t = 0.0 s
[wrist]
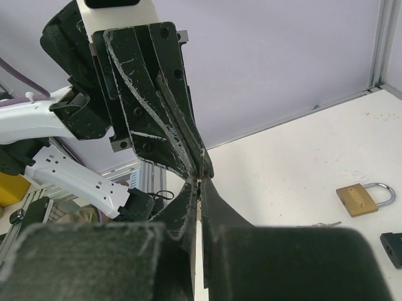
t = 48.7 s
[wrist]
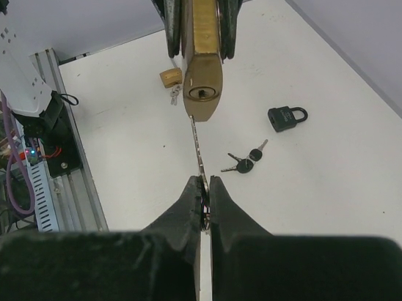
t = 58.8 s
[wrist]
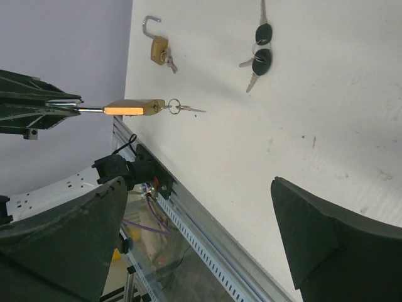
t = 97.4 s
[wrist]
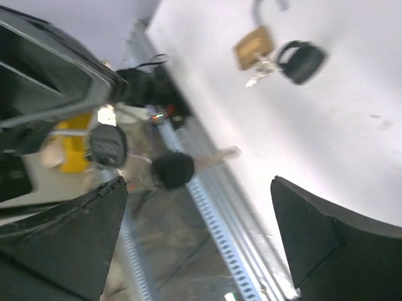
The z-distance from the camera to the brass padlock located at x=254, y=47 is 423 millimetres.
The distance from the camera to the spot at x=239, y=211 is 466 millimetres.
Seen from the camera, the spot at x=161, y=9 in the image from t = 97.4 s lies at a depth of 657 millimetres.
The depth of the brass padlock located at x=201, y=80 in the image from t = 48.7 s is 118 millimetres.
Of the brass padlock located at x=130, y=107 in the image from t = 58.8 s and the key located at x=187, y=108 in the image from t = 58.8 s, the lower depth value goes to the brass padlock.
